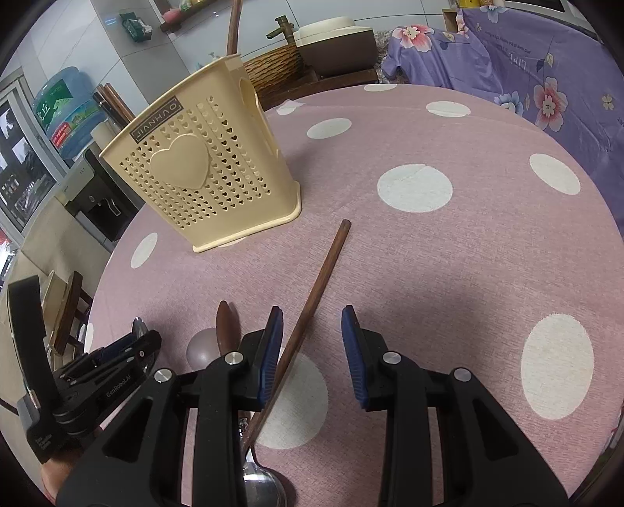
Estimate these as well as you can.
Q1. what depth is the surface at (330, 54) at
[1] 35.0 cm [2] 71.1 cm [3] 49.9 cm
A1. 3

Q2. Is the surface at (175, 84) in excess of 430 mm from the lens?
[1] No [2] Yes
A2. 2

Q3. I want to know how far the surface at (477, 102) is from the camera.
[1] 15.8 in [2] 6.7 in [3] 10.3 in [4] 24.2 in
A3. 3

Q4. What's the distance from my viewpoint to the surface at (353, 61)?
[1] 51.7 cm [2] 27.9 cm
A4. 1

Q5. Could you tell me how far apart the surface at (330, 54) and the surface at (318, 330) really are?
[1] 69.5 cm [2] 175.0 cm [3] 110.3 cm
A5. 1

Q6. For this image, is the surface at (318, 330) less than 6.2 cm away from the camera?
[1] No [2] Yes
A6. 1

